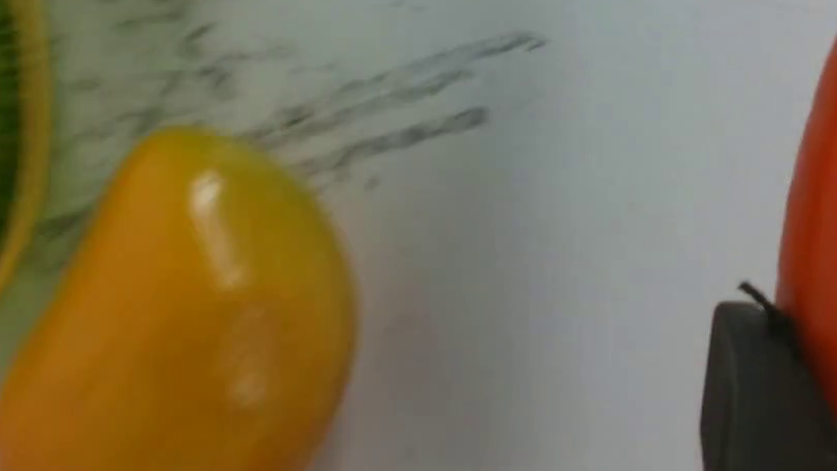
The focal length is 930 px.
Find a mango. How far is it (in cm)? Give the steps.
Pixel: (181, 323)
Edge pixels: (60, 288), (324, 432)
Size in pixels = sqrt((324 - 60)^2 + (432 - 288)^2) = 301 px
Real size ≈ 5.9 cm
Depth = focal length * real size / size in pixels = 930 * 5.9 / 301 = 18.2 cm
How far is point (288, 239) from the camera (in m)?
0.184
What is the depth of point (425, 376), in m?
0.223
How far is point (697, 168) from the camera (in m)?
0.203
